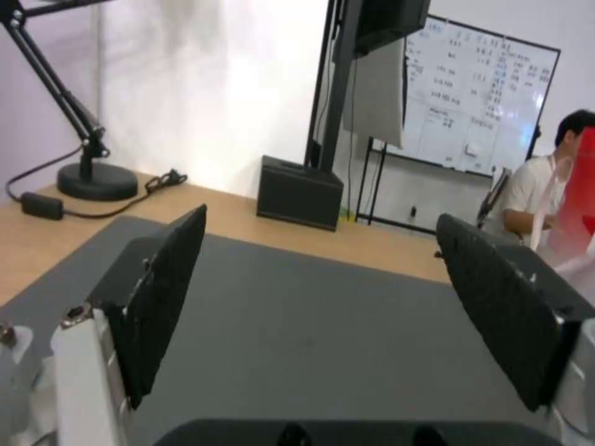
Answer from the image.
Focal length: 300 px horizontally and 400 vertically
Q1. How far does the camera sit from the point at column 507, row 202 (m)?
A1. ~2.01 m

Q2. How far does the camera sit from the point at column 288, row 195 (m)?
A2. ~0.72 m

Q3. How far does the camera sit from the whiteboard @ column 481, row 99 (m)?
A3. ~2.87 m

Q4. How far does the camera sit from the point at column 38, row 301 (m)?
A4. ~0.33 m

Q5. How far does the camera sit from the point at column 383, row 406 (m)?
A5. ~0.33 m

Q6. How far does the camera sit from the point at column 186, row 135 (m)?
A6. ~0.80 m

